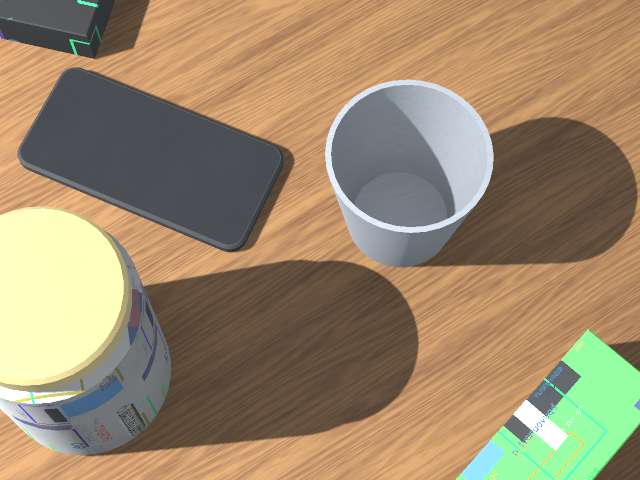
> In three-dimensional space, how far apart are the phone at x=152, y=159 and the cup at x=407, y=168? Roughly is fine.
The real-world distance between the phone at x=152, y=159 and the cup at x=407, y=168 is approximately 146 mm.
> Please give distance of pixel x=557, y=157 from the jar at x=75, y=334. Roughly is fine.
The vector from pixel x=557, y=157 to the jar at x=75, y=334 has a length of 317 mm.
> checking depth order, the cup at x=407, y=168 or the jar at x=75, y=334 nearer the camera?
Between the cup at x=407, y=168 and the jar at x=75, y=334, the one more in the foreground is the jar.
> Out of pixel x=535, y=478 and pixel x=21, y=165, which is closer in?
Between pixel x=535, y=478 and pixel x=21, y=165, the one that comes first in depth is pixel x=535, y=478.
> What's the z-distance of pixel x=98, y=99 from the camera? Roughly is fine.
The camera sees pixel x=98, y=99 at a depth of 728 mm.
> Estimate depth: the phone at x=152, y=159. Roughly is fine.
The distance from the camera to the phone at x=152, y=159 comes out to 714 mm.
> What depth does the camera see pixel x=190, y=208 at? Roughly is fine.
From the look of it, pixel x=190, y=208 is 704 mm from the camera.
